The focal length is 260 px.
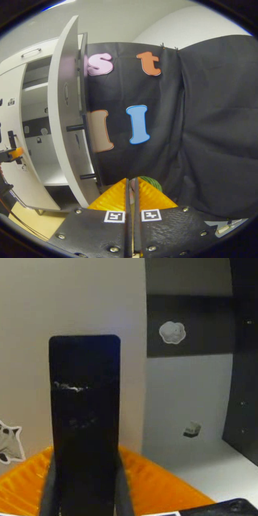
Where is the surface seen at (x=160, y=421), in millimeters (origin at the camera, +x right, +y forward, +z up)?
(60, 486, -76)

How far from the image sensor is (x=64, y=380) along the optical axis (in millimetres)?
100

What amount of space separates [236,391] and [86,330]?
1.341ft

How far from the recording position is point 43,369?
0.438 ft

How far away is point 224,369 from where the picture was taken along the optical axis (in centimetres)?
47.3

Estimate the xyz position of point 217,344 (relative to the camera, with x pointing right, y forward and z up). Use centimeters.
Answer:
(16.6, 45.4, 8.2)

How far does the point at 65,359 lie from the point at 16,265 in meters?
0.072

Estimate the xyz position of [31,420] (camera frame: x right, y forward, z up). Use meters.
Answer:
(-0.056, 0.142, -0.024)

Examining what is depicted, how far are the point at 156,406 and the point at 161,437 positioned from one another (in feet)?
0.254

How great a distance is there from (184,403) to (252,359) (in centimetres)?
15.5

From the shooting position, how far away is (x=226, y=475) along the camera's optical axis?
39.3 centimetres

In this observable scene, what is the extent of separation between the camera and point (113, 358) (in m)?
0.099

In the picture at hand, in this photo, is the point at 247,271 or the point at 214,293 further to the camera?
the point at 214,293

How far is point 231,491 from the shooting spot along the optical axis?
0.350 m

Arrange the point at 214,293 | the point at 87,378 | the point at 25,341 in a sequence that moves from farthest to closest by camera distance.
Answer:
the point at 214,293
the point at 25,341
the point at 87,378

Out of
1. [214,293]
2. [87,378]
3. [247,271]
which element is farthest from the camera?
[214,293]

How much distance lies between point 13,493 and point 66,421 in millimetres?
45

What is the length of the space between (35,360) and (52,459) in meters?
0.061

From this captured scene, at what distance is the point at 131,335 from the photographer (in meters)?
0.134

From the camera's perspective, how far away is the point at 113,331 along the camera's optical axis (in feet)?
0.433

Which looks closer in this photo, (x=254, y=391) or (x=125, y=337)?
(x=125, y=337)

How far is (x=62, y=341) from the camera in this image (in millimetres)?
95
